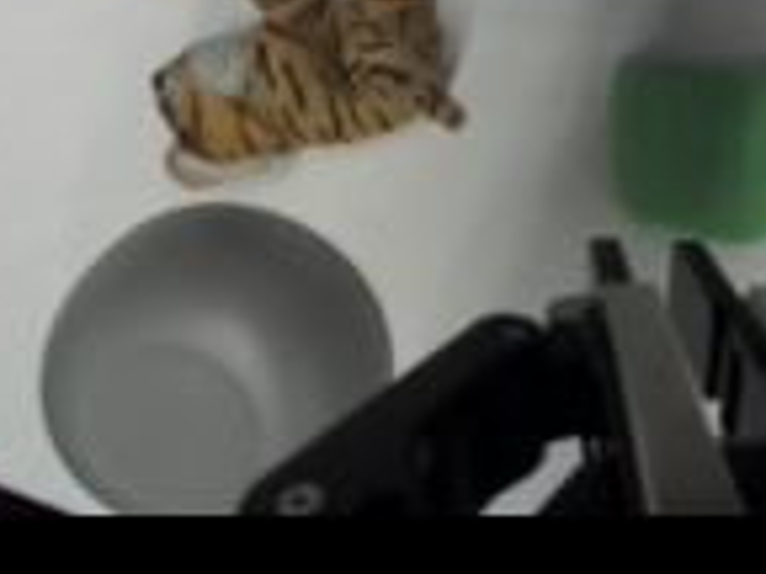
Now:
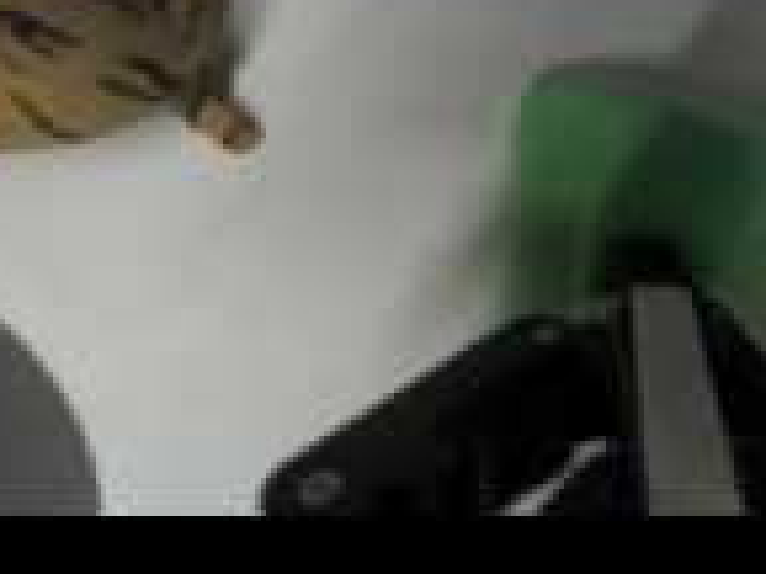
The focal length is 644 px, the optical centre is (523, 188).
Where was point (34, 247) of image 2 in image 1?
[347, 198]
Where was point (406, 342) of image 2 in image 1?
[560, 230]
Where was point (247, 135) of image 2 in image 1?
[459, 120]
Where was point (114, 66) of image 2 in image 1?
[422, 89]
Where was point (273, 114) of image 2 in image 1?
[473, 105]
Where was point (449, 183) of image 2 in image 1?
[575, 132]
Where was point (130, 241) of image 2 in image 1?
[399, 188]
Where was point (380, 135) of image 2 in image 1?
[532, 109]
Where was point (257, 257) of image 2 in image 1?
[470, 189]
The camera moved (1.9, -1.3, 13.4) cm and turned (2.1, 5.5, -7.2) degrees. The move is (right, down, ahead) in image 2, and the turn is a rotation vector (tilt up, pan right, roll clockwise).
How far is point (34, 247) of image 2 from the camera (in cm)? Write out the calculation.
Match in image 1: (347, 198)
Lens distortion: small
With the camera's turn undone = (347, 198) rotated by (-2.1, -5.5, 7.2) degrees = (277, 195)
Parallax in x = 277 - 34 = 243 px
Pixels from centre = 277 - 523 = -246 px
Depth = (focal length * move right - pixels from centre * move ahead) / parallax = (644 * 1.9 - (-246) * 13.4) / 243 = (1223.6 - (-3296.4)) / 243 = 4520 / 243 = 18.6 cm
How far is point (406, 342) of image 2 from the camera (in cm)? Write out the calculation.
Match in image 1: (560, 230)
Lens distortion: small
With the camera's turn undone = (560, 230) rotated by (-2.1, -5.5, 7.2) degrees = (491, 254)
Parallax in y = 254 - 342 = -88 px
Pixels from centre = 254 - 188 = 66 px
Depth = (focal length * move down - pixels from centre * move ahead) / parallax = (644 * (-1.3) - 66 * 13.4) / (-88) = (-837.2 - 884.4) / (-88) = -1721.6 / (-88) = 19.6 cm
